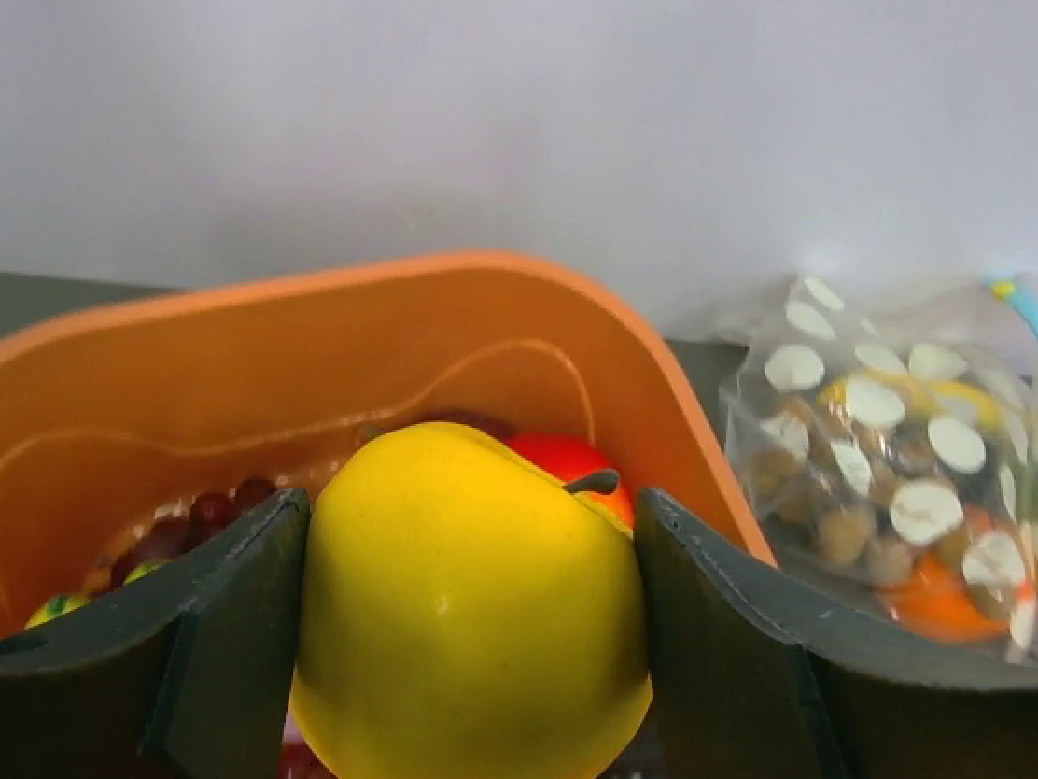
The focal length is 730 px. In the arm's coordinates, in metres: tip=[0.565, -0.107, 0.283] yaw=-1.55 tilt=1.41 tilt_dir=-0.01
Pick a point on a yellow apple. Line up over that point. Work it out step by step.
Yellow apple: at (467, 626)
Spot straight below the gripper: (471, 508)
Error right in the image: about -0.005 m
Error up in the image: about -0.030 m
Image right, in the arm's axes = (cos(yaw), sin(yaw)) = (cos(-1.55), sin(-1.55)) = (0.021, -1.000)
Image up, in the arm's axes = (-sin(yaw), cos(yaw)) = (1.000, 0.021)
Move = error right * image right + error up * image up = -0.005 * (0.021, -1.000) + (-0.030) * (1.000, 0.021) = (-0.030, 0.004) m
Target = tip + move = (0.565, -0.107) + (-0.030, 0.004) = (0.535, -0.103) m
Distance to move = sqrt((-0.030)^2 + 0.004^2) = 0.030 m
Lined up to begin with (within 0.02 m)? 0.030 >= 0.02, so no
